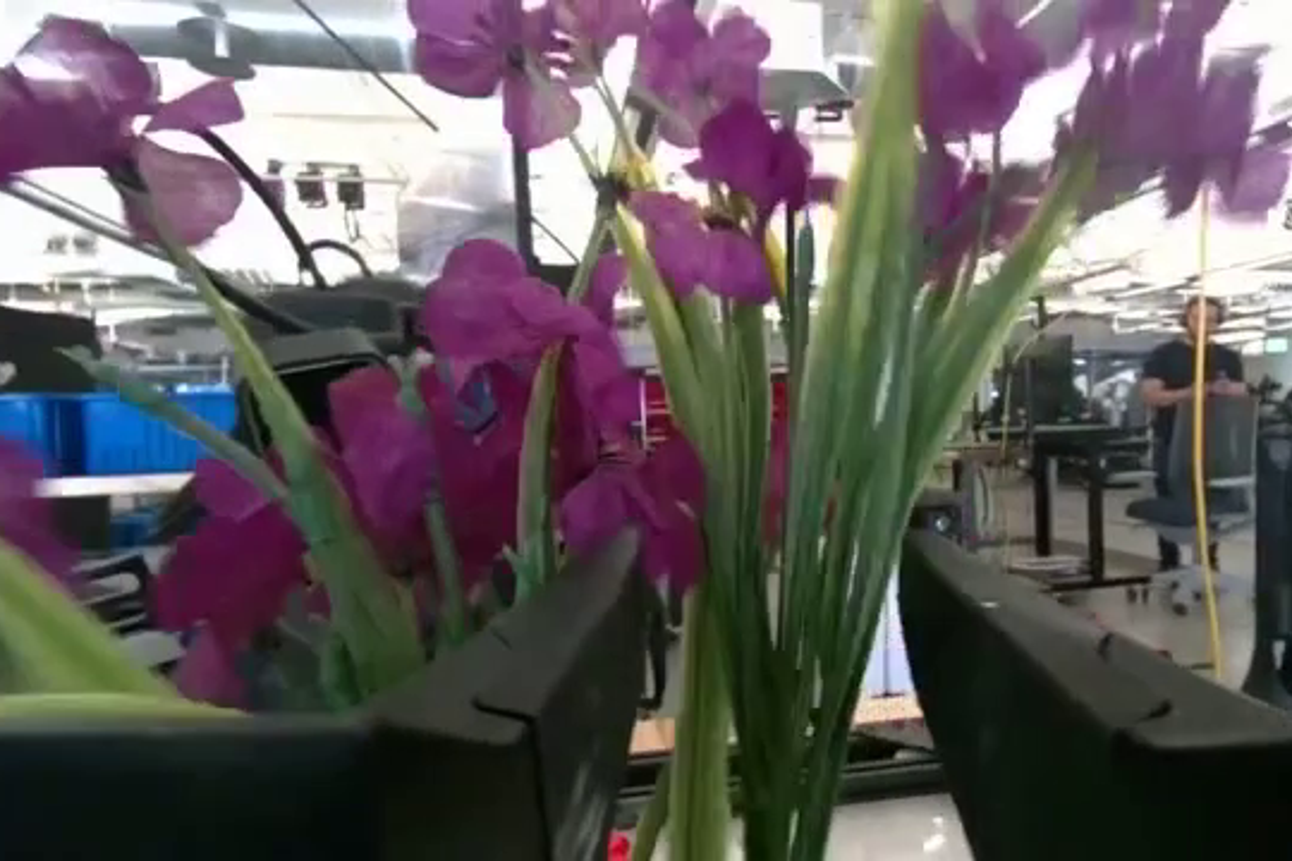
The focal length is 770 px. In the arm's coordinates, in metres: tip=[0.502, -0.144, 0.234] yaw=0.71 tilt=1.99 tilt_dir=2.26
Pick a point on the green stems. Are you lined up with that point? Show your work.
Green stems: at (752, 596)
Where the gripper would land if lowered straight down: (777, 566)
Offset right in the image ≈ -0.003 m
Offset up in the image ≈ 0.004 m
Image right, in the arm's axes = (cos(yaw), sin(yaw)) = (cos(0.71), sin(0.71)) = (0.758, 0.652)
Image up, in the arm's axes = (-sin(yaw), cos(yaw)) = (-0.652, 0.758)
Move = offset right × image right + offset up × image up = -0.003 × (0.758, 0.652) + 0.004 × (-0.652, 0.758) = (-0.005, 0.001) m
Goal = tip + move = (0.502, -0.144) + (-0.005, 0.001) = (0.497, -0.143) m
Length of the move = √((-0.005)² + 0.001²) = 0.005 m
Lined up (within 0.02 m)? 0.005 < 0.02, so yes
